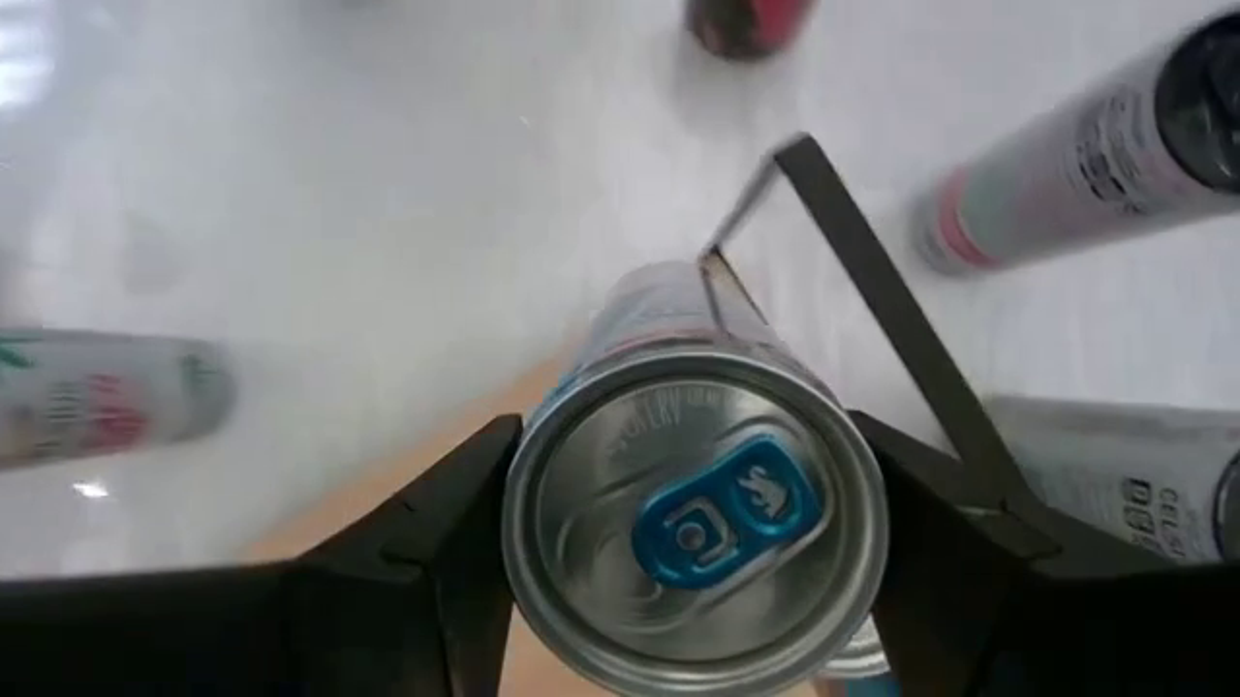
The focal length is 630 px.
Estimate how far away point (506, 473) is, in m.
0.08
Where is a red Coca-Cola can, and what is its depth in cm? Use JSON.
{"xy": [743, 30], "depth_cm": 29.1}
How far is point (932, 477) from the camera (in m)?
0.08
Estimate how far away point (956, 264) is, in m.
0.31
